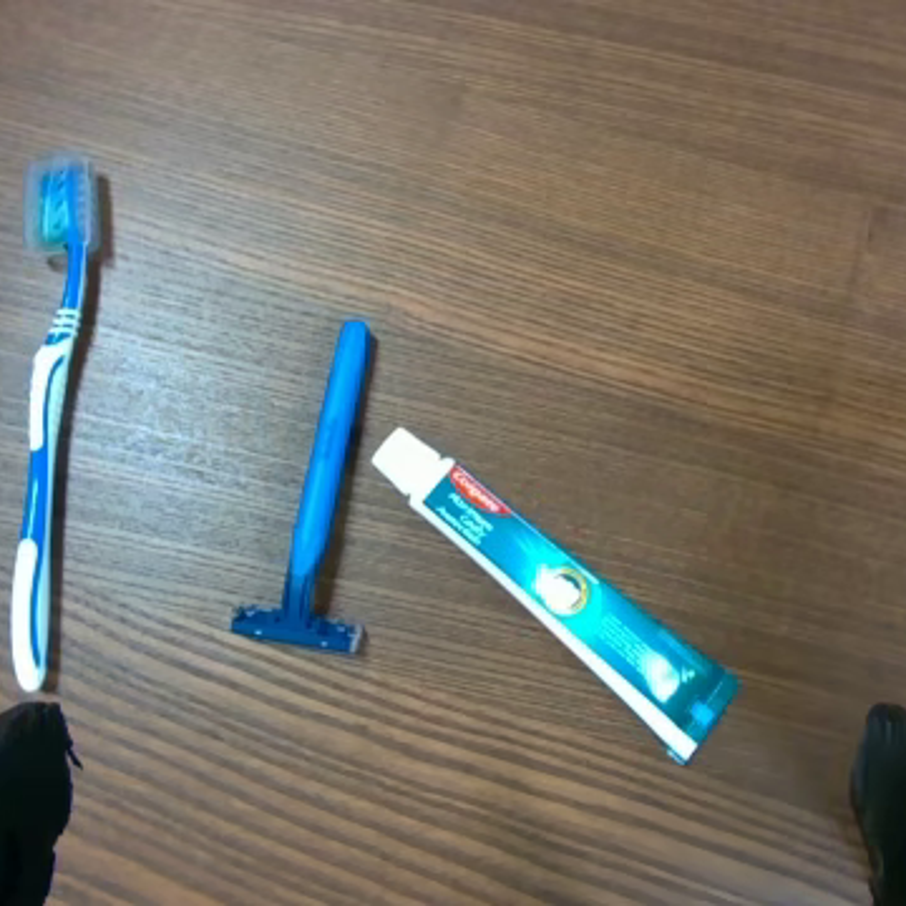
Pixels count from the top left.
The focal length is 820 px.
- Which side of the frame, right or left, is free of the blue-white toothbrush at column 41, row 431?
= right
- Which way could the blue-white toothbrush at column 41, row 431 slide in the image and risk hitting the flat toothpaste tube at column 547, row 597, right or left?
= right
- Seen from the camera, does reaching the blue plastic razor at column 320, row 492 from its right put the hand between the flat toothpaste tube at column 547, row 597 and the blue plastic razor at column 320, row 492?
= yes
